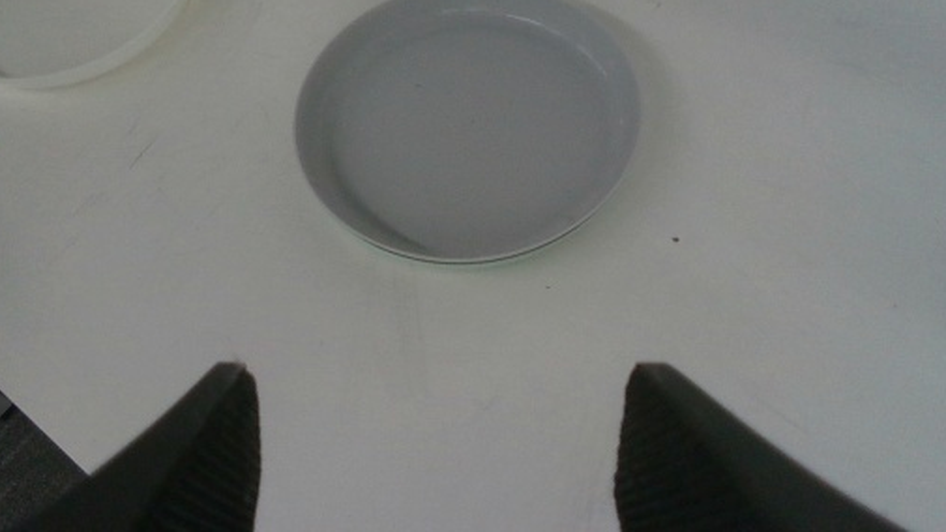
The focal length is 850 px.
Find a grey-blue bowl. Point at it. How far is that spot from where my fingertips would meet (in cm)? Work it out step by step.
Where the fingertips would meet: at (442, 418), depth ≈ 11.9 cm
Grey-blue bowl: at (465, 118), depth ≈ 47.0 cm
Forward = object depth − fingertip depth = 47.0 − 11.9 = 35.1 cm
Right of the fingertips ≈ 3.2 cm
Down from the fingertips ≈ -7.3 cm
Straight-line distance = √(forward² + right² + down²) = √(35.1² + 3.2² + (-7.3)²) = 36.0 cm
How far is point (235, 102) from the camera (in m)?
0.501
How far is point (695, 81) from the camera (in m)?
0.467
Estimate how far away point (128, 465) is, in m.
0.086
